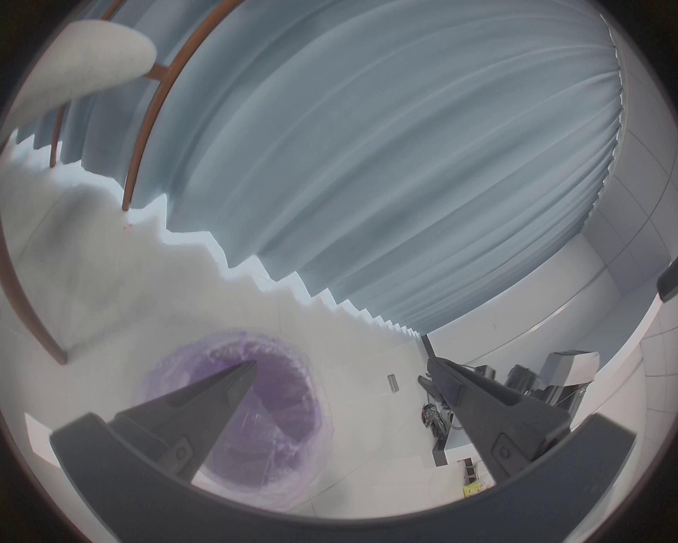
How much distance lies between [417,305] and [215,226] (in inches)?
51.24

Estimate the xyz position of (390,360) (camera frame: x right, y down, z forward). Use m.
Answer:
(0.364, 0.618, 1.193)

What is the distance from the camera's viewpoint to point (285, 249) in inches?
23.81

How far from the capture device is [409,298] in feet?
3.716

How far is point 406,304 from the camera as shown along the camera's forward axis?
4.016 ft

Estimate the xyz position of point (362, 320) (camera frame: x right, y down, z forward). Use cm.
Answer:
(14.8, 31.3, 116.1)

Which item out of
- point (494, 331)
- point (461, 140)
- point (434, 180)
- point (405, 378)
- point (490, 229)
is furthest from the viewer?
point (494, 331)

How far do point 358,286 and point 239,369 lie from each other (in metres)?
0.826

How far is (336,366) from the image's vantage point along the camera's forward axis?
2.412 feet

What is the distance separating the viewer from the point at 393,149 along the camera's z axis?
423 millimetres

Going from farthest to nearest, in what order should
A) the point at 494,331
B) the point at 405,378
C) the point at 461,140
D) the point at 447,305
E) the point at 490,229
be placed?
1. the point at 494,331
2. the point at 447,305
3. the point at 405,378
4. the point at 490,229
5. the point at 461,140

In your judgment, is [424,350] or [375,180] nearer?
[375,180]

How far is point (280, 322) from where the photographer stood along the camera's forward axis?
2.062ft

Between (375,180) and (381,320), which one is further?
(381,320)

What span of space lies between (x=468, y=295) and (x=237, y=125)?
6.078 ft

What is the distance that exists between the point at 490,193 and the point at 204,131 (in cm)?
96.5

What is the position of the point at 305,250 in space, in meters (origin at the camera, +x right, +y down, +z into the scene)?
(-0.107, -0.071, 0.582)

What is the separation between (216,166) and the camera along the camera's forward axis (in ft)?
1.098

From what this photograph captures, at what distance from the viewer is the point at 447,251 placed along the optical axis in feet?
2.616

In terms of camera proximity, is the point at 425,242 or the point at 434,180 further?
the point at 425,242

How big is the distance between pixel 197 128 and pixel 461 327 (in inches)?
112.00

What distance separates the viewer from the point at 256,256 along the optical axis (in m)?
0.657

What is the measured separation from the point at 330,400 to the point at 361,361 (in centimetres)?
33.5
